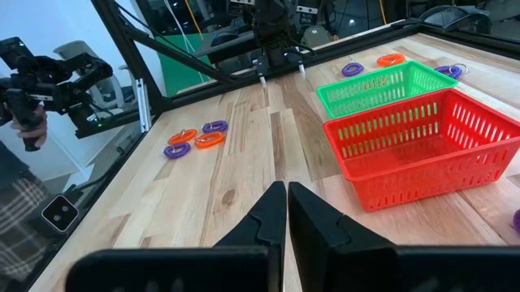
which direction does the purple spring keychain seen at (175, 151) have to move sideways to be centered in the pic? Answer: Right
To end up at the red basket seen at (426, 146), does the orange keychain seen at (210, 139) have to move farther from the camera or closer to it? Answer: Closer
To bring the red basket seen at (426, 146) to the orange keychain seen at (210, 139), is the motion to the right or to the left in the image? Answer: Left
